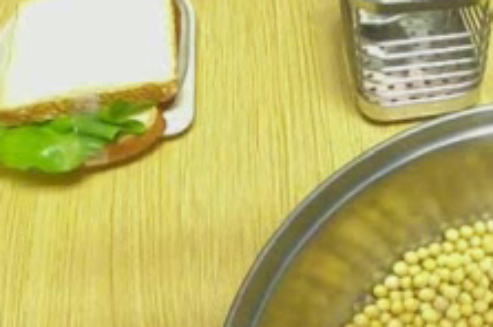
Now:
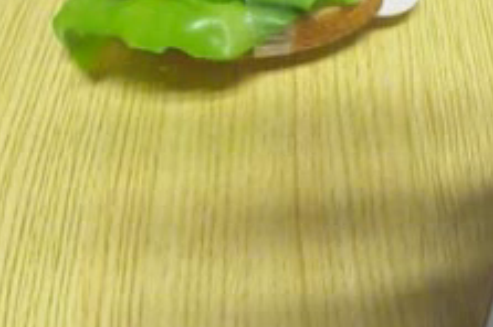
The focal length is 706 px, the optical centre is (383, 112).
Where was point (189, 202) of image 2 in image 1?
[51, 259]
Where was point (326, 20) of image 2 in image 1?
[126, 143]
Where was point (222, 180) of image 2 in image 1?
[70, 245]
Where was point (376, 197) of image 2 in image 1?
[157, 255]
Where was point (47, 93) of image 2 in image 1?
out of view
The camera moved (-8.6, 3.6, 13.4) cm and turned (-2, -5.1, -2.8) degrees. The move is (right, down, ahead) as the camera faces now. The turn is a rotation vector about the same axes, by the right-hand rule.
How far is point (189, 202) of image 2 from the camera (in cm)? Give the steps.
Same point in image 1: (51, 259)
Lens distortion: too large to triangulate
Estimated depth ~ 22.1 cm
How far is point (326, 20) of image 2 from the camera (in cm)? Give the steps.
Same point in image 1: (126, 143)
Lens distortion: too large to triangulate
Estimated depth ~ 23.7 cm
